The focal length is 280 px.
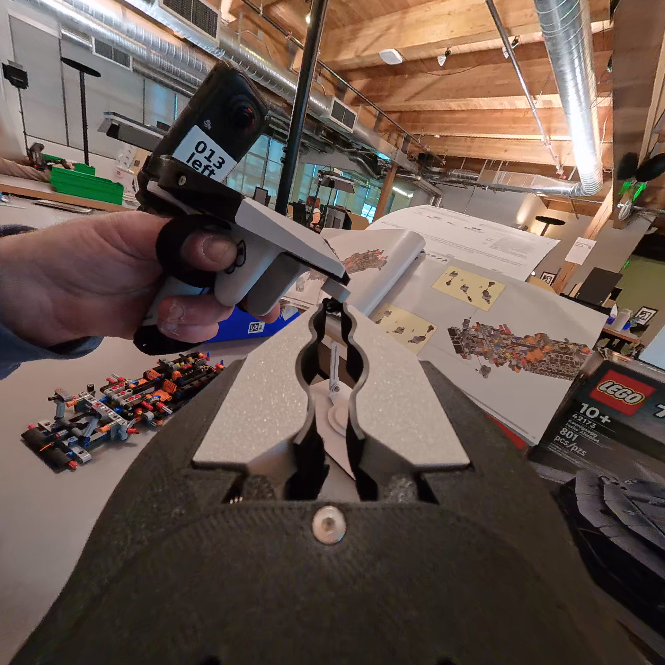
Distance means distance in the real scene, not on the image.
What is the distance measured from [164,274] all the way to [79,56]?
23.932 ft

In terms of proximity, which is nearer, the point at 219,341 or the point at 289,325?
the point at 289,325

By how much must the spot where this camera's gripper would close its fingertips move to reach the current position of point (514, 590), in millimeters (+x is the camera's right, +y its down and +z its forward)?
(27, 54, -110)

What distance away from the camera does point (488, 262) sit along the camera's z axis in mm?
425

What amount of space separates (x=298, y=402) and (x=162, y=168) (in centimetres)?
16.0

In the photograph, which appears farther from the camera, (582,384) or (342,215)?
(342,215)

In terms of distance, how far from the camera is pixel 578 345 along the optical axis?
33.1 centimetres

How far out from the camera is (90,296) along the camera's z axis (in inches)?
6.93

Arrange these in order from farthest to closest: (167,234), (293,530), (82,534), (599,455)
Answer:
1. (599,455)
2. (82,534)
3. (167,234)
4. (293,530)

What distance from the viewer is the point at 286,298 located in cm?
49.2

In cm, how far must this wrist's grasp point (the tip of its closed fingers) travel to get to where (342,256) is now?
37.0

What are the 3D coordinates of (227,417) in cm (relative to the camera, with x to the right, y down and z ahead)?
(-2.8, 2.3, 7.4)

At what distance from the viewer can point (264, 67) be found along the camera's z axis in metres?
4.02

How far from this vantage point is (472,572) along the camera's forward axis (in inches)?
1.74

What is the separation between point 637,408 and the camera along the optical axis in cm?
30.8

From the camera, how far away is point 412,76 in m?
4.45

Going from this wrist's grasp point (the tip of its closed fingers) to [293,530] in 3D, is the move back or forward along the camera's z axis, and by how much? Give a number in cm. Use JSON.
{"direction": "back", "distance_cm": 10.4}

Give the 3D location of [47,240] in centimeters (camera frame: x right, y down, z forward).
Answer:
(-16.0, -5.2, 15.7)

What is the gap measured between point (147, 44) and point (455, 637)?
650.3 cm

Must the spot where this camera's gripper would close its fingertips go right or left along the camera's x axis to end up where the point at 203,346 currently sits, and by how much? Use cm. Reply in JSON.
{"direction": "left", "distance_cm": 27.3}

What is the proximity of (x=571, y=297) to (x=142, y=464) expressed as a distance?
14.529ft

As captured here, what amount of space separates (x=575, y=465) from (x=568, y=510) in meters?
0.06

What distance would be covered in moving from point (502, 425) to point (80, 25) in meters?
6.87

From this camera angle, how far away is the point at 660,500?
0.30m

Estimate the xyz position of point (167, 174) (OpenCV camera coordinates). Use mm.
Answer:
(-90, -86, 152)

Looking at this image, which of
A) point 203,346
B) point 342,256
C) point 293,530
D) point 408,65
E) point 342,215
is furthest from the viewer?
point 408,65
